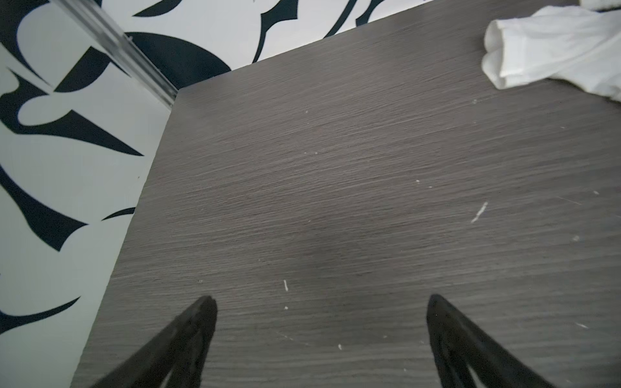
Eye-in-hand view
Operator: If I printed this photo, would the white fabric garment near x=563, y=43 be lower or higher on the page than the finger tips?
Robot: higher
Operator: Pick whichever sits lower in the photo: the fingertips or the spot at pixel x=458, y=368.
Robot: the spot at pixel x=458, y=368
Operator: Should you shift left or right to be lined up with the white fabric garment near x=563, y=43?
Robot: right
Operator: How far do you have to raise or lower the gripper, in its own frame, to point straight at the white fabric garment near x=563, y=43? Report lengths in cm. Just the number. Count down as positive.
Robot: -11.0
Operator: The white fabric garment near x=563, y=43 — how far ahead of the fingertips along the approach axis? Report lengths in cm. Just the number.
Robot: 18.6
